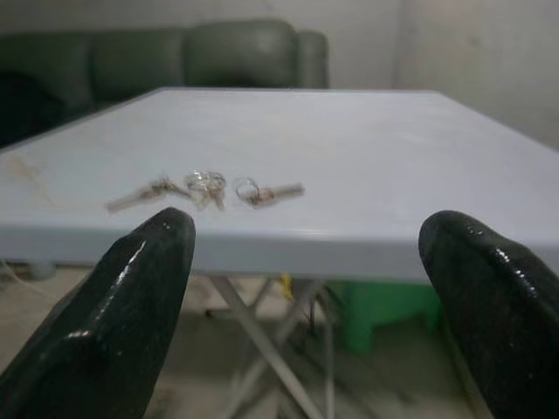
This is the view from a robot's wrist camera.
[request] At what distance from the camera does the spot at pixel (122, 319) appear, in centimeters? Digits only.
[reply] 6.1
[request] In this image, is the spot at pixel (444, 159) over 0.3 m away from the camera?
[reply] yep
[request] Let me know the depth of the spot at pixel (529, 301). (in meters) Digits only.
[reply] 0.062
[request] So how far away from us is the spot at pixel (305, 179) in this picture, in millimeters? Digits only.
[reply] 372
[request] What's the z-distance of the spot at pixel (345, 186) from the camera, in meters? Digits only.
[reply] 0.354
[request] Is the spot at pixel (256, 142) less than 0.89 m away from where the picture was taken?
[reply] yep
